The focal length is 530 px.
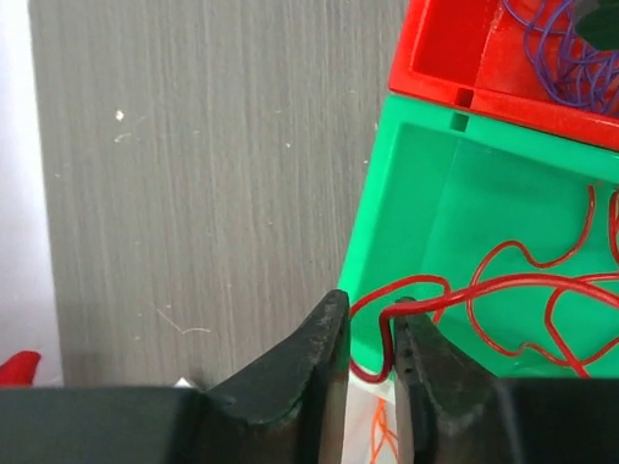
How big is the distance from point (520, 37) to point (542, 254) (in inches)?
4.38

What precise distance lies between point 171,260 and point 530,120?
0.304 metres

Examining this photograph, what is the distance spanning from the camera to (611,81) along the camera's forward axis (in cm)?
22.9

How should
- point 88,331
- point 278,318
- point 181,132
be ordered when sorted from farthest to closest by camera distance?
point 88,331, point 181,132, point 278,318

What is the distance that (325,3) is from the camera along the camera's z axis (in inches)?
12.63

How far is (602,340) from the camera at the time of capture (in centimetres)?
24.8

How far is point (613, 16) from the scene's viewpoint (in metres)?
0.085

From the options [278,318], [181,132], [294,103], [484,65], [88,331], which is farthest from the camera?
[88,331]

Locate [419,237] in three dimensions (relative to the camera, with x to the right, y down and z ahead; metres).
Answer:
(0.060, 0.003, 0.281)

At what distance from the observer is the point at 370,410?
30.9cm

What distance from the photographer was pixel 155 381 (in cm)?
44.4

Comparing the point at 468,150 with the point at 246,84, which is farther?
the point at 246,84

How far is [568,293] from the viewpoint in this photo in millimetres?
256

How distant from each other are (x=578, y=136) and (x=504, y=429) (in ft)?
0.576

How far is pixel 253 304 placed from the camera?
37.8 cm

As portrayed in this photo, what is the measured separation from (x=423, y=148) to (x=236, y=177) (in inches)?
6.56

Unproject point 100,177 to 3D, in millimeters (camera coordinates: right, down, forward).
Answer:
(-168, -44, 454)

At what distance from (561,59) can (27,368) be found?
1.249 ft

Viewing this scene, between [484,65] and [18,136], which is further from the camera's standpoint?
[18,136]

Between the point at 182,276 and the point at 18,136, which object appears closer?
the point at 182,276

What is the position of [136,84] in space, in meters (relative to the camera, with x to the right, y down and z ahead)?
(-0.129, -0.112, 0.420)

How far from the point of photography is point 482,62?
0.267 meters

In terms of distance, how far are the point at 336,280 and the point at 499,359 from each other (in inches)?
4.53
